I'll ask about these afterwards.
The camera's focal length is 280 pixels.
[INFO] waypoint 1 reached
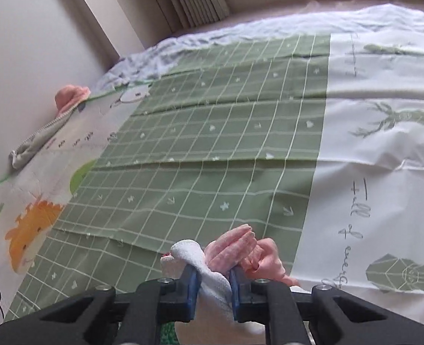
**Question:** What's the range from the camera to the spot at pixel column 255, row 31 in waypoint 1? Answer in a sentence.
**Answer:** The spot at pixel column 255, row 31 in waypoint 1 is at a depth of 0.922 m.

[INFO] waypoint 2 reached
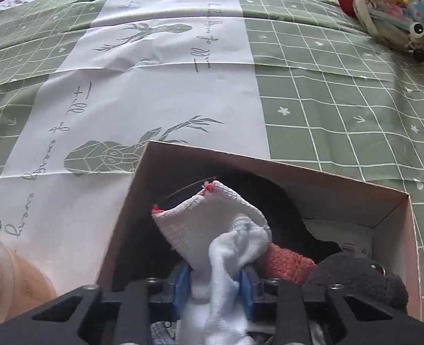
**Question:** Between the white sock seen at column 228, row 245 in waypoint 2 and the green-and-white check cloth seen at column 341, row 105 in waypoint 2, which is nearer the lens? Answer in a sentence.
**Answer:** Between the green-and-white check cloth seen at column 341, row 105 in waypoint 2 and the white sock seen at column 228, row 245 in waypoint 2, the lens is nearest to the white sock.

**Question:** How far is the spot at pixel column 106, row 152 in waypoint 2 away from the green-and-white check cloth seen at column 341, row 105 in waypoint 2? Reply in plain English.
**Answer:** Straight-line distance, the spot at pixel column 106, row 152 in waypoint 2 to the green-and-white check cloth seen at column 341, row 105 in waypoint 2: 0.283 m.

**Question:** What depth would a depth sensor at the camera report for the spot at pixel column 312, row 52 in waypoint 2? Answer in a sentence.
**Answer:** The camera is separated from the spot at pixel column 312, row 52 in waypoint 2 by 0.405 m.

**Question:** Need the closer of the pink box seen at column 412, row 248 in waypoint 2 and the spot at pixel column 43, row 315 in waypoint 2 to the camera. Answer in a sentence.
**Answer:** Between the pink box seen at column 412, row 248 in waypoint 2 and the spot at pixel column 43, row 315 in waypoint 2, the one closer to the camera is the spot at pixel column 43, row 315 in waypoint 2.

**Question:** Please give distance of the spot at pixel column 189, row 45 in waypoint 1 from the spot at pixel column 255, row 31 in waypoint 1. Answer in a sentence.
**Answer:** distance from the spot at pixel column 189, row 45 in waypoint 1 to the spot at pixel column 255, row 31 in waypoint 1 is roughly 0.275 m

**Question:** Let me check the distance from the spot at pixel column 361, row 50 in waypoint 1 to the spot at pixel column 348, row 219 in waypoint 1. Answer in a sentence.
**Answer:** The vector from the spot at pixel column 361, row 50 in waypoint 1 to the spot at pixel column 348, row 219 in waypoint 1 has a length of 0.489 m.

